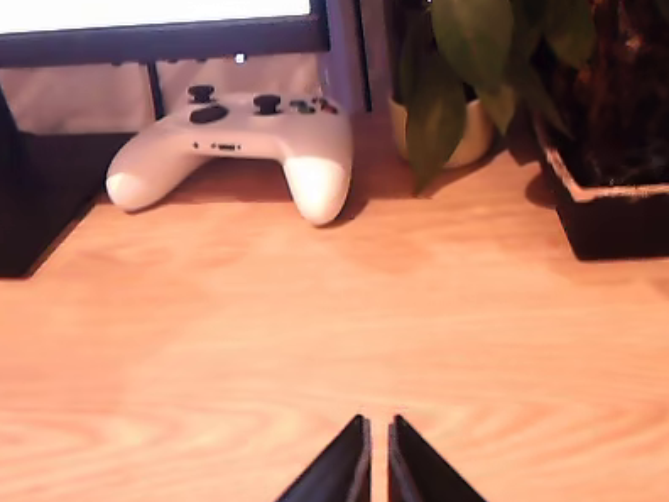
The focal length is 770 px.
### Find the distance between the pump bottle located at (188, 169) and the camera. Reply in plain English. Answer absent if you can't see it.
absent

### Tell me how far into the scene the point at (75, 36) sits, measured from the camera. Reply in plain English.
40.5cm, roughly.

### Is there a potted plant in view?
yes

